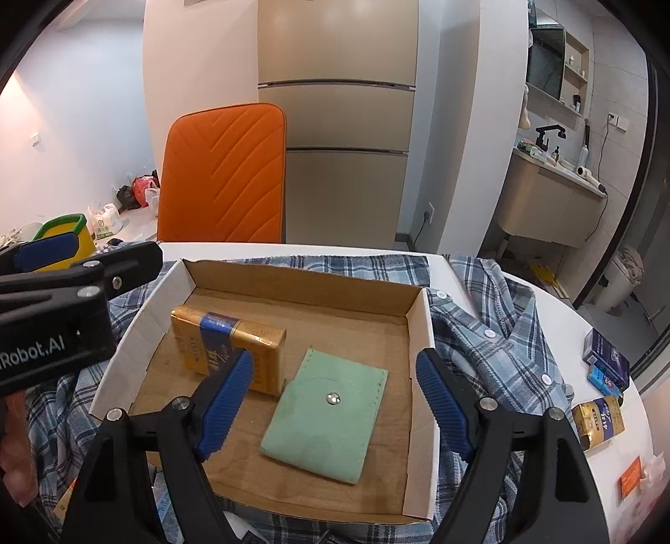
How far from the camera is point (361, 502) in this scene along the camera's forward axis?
0.121 metres

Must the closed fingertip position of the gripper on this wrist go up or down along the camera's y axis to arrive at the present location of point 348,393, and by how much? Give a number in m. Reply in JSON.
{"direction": "down", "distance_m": 0.046}

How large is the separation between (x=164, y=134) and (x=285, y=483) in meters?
1.739

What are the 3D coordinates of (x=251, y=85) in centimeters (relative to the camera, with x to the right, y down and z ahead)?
(-42.9, -100.6, 98.2)

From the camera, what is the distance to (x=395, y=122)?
71.6 centimetres

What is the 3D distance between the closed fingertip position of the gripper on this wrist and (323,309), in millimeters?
110

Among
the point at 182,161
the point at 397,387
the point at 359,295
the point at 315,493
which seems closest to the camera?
the point at 315,493

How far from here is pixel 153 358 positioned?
18.6 centimetres

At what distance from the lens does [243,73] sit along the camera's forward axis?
0.929 m

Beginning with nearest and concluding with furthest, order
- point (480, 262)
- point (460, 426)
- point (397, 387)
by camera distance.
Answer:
point (460, 426)
point (397, 387)
point (480, 262)

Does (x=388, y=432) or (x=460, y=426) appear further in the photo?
(x=388, y=432)

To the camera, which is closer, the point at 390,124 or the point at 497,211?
the point at 390,124

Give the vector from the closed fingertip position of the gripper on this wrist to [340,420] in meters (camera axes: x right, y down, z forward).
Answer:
(0.003, 0.060, 0.032)

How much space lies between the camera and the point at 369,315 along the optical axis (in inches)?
9.28

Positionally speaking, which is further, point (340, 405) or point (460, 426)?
point (340, 405)

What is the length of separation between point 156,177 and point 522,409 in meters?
3.097

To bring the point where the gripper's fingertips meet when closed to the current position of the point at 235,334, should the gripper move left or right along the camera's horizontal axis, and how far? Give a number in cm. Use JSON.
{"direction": "left", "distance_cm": 6.5}

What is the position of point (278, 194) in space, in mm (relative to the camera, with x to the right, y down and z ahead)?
(-102, -159, 440)

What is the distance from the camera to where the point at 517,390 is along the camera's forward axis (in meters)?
0.150

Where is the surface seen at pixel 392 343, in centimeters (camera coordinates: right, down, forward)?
(5.0, 5.3, 21.5)

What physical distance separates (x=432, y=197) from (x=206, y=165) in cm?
107.6

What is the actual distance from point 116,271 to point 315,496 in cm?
16.9

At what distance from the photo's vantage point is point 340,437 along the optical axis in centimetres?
15.1

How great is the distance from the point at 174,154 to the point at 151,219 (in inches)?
76.63

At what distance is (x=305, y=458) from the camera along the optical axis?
13.8cm

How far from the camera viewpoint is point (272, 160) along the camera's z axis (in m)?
0.414

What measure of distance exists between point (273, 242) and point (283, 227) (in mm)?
33
